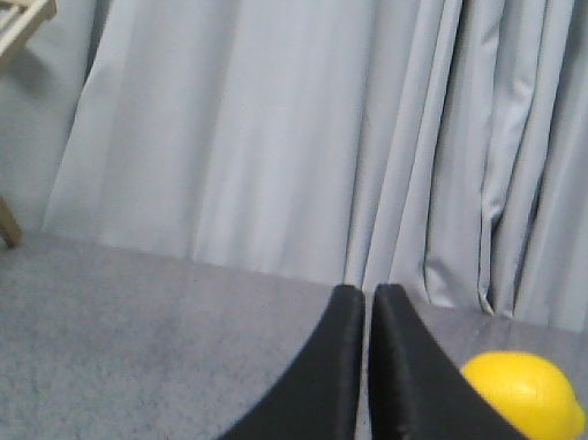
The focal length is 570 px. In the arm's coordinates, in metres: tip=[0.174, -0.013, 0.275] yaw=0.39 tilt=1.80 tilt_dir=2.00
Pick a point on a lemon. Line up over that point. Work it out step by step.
Lemon: at (525, 400)
Where the gripper would land: below the image
Gap right in the image ≈ 0.136 m
Gap up in the image ≈ 0.230 m
Image right, in the arm's axes = (cos(yaw), sin(yaw)) = (cos(0.39), sin(0.39)) = (0.925, 0.380)
Image up, in the arm's axes = (-sin(yaw), cos(yaw)) = (-0.380, 0.925)
Move = gap right × image right + gap up × image up = 0.136 × (0.925, 0.380) + 0.230 × (-0.380, 0.925) = (0.038, 0.264) m
Goal = tip + move = (0.174, -0.013) + (0.038, 0.264) = (0.212, 0.251) m
Distance to move = √(0.038² + 0.264²) = 0.267 m
Lined up already (within 0.02 m)? 0.267 ≥ 0.02, so no
